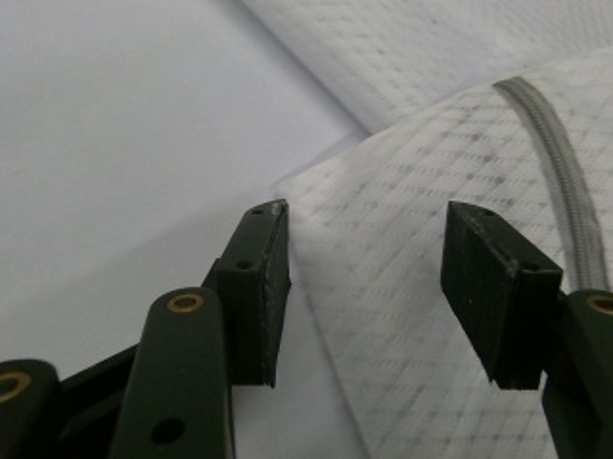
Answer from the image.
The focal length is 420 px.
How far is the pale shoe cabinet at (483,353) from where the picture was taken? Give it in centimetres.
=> Can't see any pale shoe cabinet.
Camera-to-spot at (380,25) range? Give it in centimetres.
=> 15.5
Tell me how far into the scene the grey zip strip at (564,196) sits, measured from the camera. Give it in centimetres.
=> 14.1
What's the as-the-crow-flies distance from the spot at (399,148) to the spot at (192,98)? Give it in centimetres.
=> 6.6
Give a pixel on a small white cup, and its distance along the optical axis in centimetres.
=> No small white cup in view.
